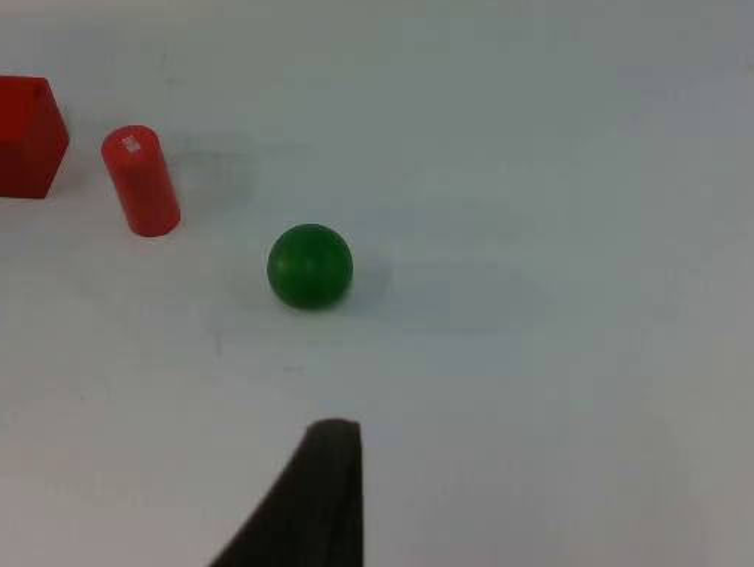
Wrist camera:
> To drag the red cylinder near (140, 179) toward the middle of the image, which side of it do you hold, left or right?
right
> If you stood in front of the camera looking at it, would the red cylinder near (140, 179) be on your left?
no
